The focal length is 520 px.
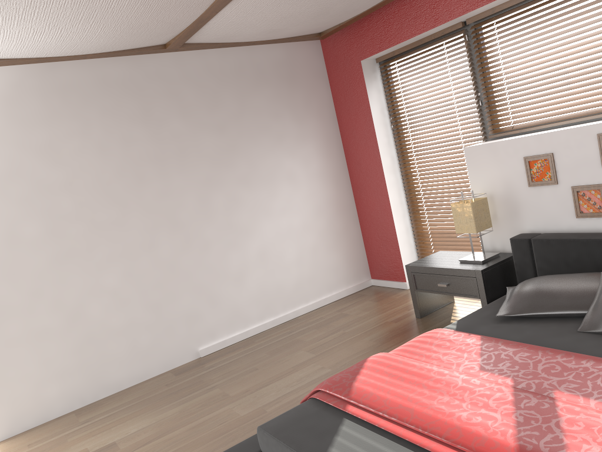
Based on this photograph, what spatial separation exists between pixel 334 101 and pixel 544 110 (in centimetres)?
204

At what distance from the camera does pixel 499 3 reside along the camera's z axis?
352 cm

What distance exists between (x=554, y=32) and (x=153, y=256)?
3.25 m

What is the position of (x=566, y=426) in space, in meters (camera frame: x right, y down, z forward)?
(0.85, 0.64, 1.67)

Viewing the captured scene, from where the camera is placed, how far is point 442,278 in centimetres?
370

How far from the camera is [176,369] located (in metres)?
4.10

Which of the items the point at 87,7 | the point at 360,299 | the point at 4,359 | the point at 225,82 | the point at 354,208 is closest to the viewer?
the point at 87,7

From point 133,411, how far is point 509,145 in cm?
308

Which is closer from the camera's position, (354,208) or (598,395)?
(598,395)

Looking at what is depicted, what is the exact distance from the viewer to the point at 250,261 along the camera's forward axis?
452 centimetres

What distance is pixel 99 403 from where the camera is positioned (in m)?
3.76

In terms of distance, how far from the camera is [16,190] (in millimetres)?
3571

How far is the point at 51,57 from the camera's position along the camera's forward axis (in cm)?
334

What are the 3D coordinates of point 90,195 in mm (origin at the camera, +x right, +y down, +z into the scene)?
(-1547, -227, 3826)

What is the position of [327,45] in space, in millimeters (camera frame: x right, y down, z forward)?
(246, -1698, 4896)

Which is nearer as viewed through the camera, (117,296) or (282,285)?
(117,296)

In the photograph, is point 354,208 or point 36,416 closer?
point 36,416

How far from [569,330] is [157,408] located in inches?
99.3

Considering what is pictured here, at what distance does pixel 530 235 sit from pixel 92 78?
3.27 metres

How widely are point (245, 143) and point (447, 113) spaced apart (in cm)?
170

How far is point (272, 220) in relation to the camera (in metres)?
4.65

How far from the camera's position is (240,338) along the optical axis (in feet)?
14.5

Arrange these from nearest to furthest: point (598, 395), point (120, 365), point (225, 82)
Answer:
point (598, 395)
point (120, 365)
point (225, 82)
